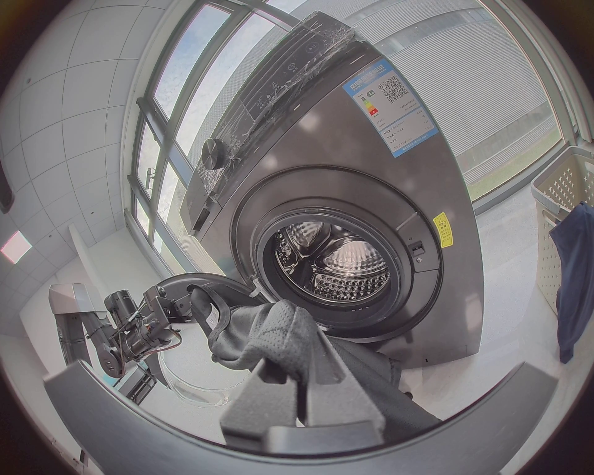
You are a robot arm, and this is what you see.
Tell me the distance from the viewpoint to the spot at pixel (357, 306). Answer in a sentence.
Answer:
The camera is separated from the spot at pixel (357, 306) by 403 millimeters.
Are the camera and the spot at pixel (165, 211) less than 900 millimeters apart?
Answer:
No
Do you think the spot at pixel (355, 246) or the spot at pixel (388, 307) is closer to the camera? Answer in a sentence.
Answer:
Of the spot at pixel (355, 246) and the spot at pixel (388, 307), nearest the camera position is the spot at pixel (388, 307).
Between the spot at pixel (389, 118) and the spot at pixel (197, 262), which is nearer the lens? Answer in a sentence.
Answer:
In the comparison between the spot at pixel (197, 262) and the spot at pixel (389, 118), the closer to the camera is the spot at pixel (389, 118).
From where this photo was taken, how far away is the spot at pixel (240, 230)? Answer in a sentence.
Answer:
The distance between the lens and the spot at pixel (240, 230) is 357 millimeters.
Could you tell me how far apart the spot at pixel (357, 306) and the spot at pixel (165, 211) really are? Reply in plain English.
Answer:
Straight-line distance, the spot at pixel (357, 306) to the spot at pixel (165, 211): 2788 millimeters.
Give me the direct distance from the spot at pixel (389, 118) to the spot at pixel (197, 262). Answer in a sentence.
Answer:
The actual distance between the spot at pixel (389, 118) and the spot at pixel (197, 262) is close to 2756 millimeters.
